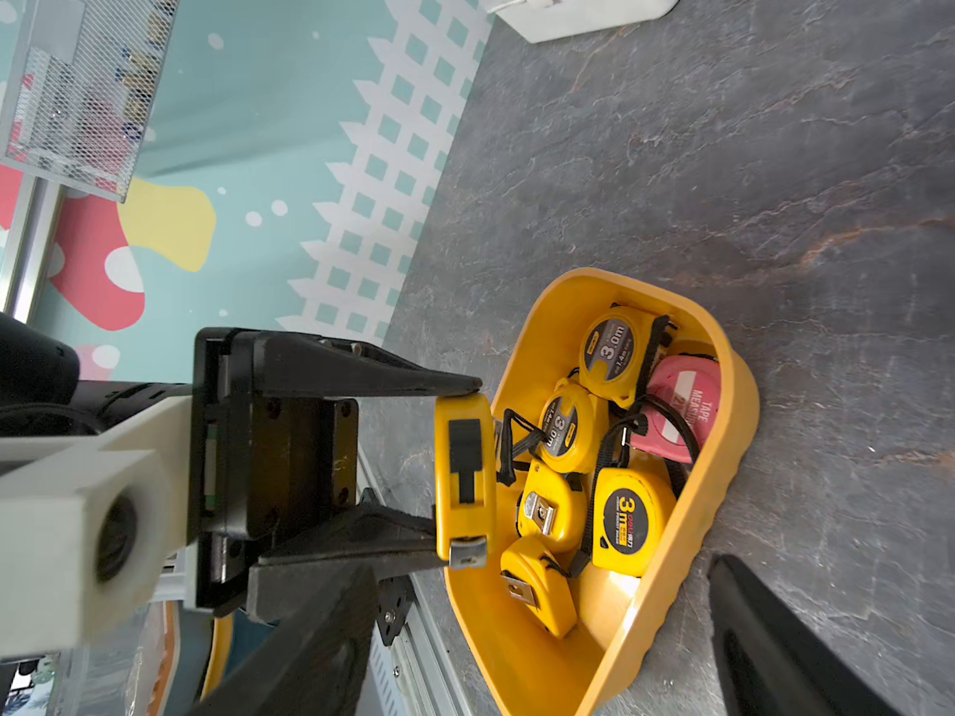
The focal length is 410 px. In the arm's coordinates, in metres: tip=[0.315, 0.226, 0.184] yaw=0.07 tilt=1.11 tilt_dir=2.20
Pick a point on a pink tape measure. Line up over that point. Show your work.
Pink tape measure: pixel (687, 377)
Going straight down, the gripper lands at: (797, 568)
Gap right in the image ≈ -0.029 m
Gap up in the image ≈ 0.094 m
Image right, in the arm's axes = (cos(yaw), sin(yaw)) = (cos(0.07), sin(0.07)) = (0.998, 0.070)
Image up, in the arm's axes = (-sin(yaw), cos(yaw)) = (-0.070, 0.998)
Move = gap right × image right + gap up × image up = -0.029 × (0.998, 0.070) + 0.094 × (-0.070, 0.998) = (-0.036, 0.092) m
New position = tip + move = (0.315, 0.226) + (-0.036, 0.092) = (0.279, 0.318) m
Length of the move = √((-0.036)² + 0.092²) = 0.099 m
Lined up already (within 0.02 m)? 0.099 ≥ 0.02, so no
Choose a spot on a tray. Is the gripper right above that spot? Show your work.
Tray: pixel (548, 678)
Going straight down, the gripper lands at: (797, 568)
Gap right in the image ≈ -0.143 m
Gap up in the image ≈ -0.062 m
Image right, in the arm's axes = (cos(yaw), sin(yaw)) = (cos(0.07), sin(0.07)) = (0.998, 0.070)
Image up, in the arm's axes = (-sin(yaw), cos(yaw)) = (-0.070, 0.998)
Move = gap right × image right + gap up × image up = -0.143 × (0.998, 0.070) + (-0.062) × (-0.070, 0.998) = (-0.138, -0.072) m
New position = tip + move = (0.315, 0.226) + (-0.138, -0.072) = (0.177, 0.154) m
Length of the move = √((-0.138)² + (-0.072)²) = 0.156 m
Lined up (within 0.02 m)? 0.156 ≥ 0.02, so no
